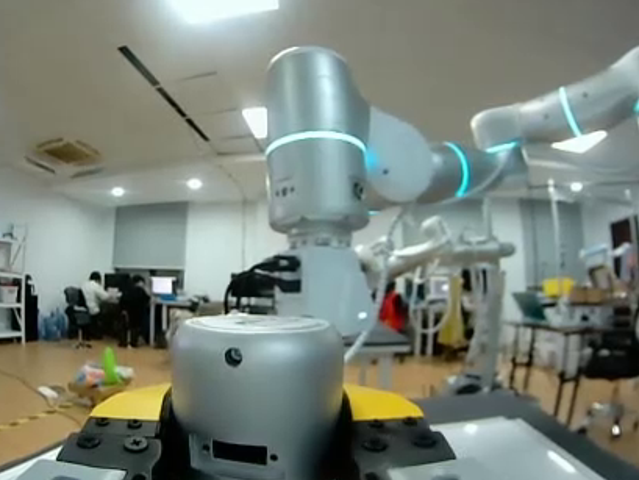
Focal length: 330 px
I need the actual distance from the spot at pixel (x=138, y=177) to the spot at pixel (x=17, y=368), not the on-screen one. Roughly is fine.
3.0 m
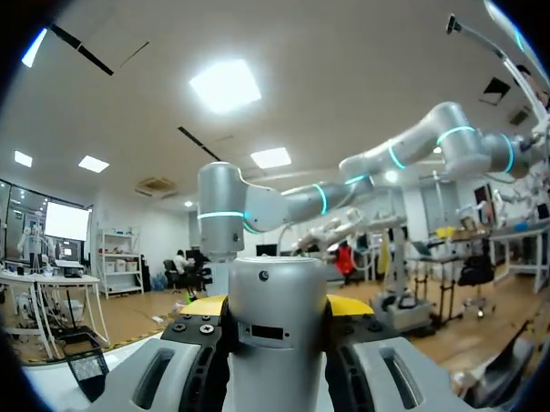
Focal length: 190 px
I need the actual distance from the spot at pixel (x=216, y=153) to the spot at pixel (x=174, y=91), not the on-screen one. Roughly is fine.
1.5 m
